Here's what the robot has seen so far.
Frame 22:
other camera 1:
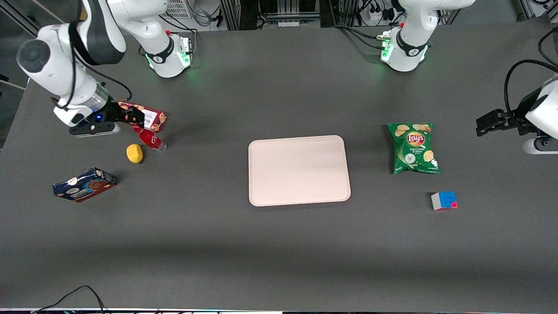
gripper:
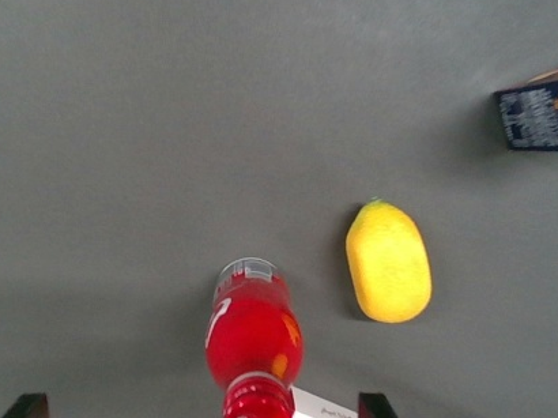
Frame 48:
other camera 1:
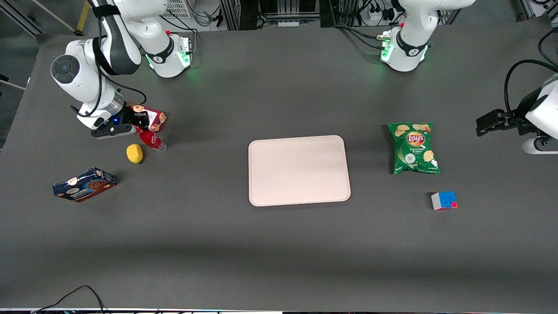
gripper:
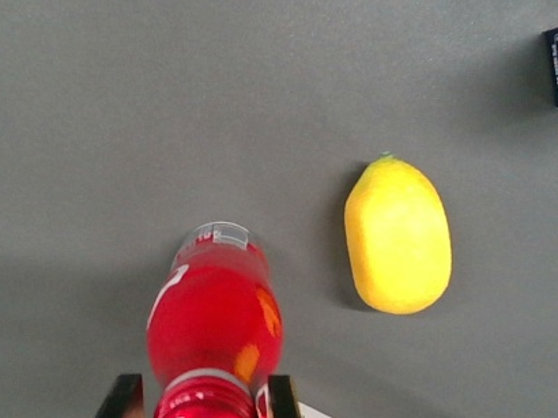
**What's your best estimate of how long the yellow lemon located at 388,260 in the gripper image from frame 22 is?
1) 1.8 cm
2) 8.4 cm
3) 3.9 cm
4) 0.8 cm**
2)

